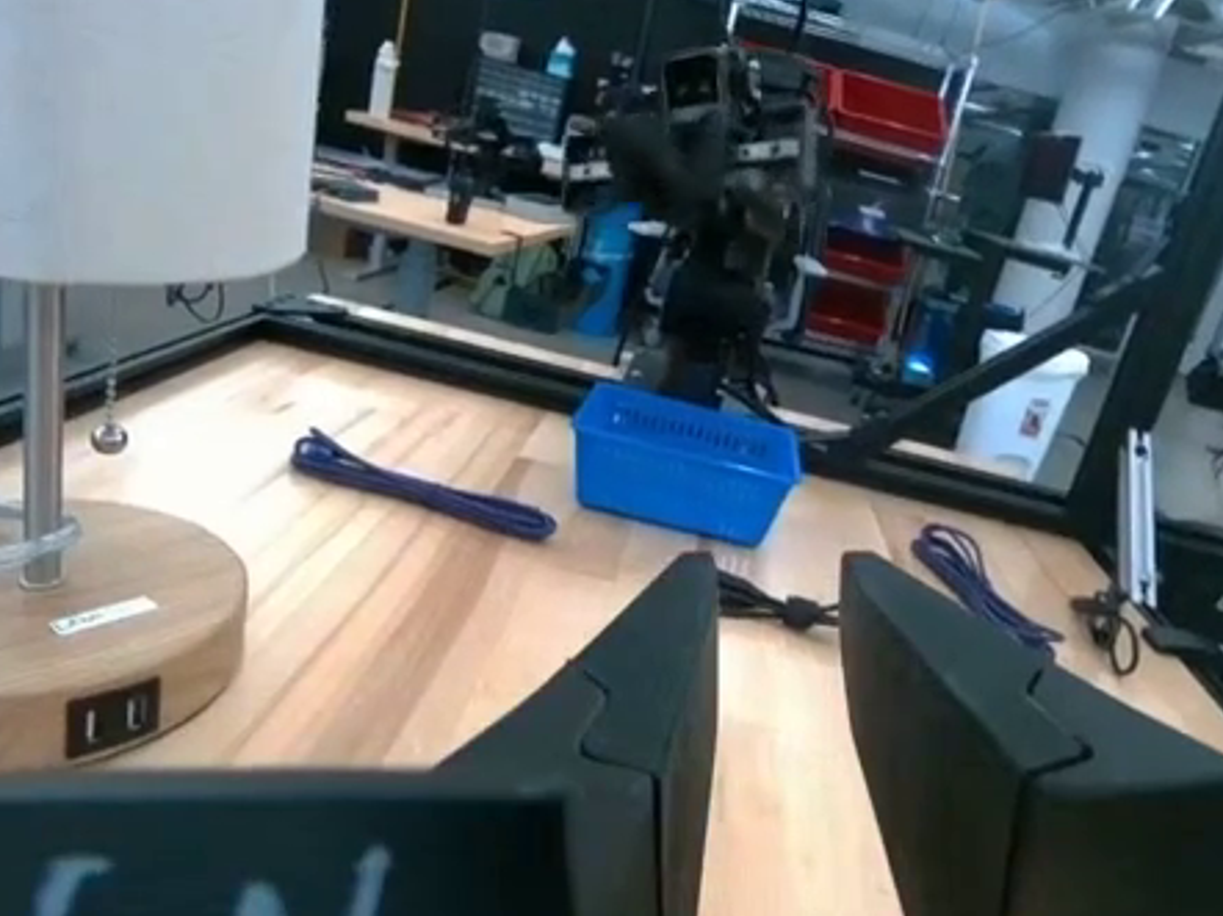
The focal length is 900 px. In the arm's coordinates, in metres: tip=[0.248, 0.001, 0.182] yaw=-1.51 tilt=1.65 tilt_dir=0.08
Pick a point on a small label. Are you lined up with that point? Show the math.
Small label: pixel (125, 610)
Spot straight below the gripper: below the image
Error right in the image ≈ -0.190 m
Error up in the image ≈ 0.202 m
Image right, in the arm's axes = (cos(yaw), sin(yaw)) = (cos(-1.51), sin(-1.51)) = (0.061, -0.998)
Image up, in the arm's axes = (-sin(yaw), cos(yaw)) = (0.998, 0.061)
Move = error right * image right + error up * image up = -0.190 * (0.061, -0.998) + 0.202 * (0.998, 0.061) = (0.190, 0.202) m
Goal = tip + move = (0.248, 0.001) + (0.190, 0.202) = (0.438, 0.203) m
Length of the move = sqrt(0.190^2 + 0.202^2) = 0.277 m
Lined up (within 0.02 m)? 0.277 >= 0.02, so no
